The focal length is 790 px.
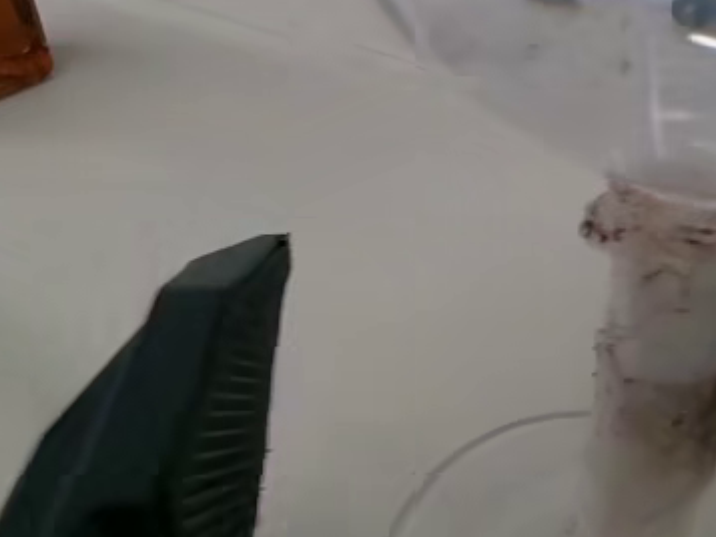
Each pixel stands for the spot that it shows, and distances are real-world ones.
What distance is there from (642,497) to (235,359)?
5.0 centimetres

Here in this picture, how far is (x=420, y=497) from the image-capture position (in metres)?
0.133

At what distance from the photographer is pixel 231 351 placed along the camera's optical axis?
0.242ft

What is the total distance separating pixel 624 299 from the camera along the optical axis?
7.6cm

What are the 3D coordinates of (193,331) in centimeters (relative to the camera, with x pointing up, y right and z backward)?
(-0.6, -1.5, -7.2)

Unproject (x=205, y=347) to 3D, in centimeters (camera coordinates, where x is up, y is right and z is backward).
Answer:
(-0.7, -1.3, -7.0)

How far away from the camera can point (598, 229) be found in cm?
7.7

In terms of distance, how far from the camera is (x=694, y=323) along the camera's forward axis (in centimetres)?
7.3

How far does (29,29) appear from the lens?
26.7 cm

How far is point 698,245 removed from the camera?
2.67 inches

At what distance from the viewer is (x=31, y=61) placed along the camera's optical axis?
271mm
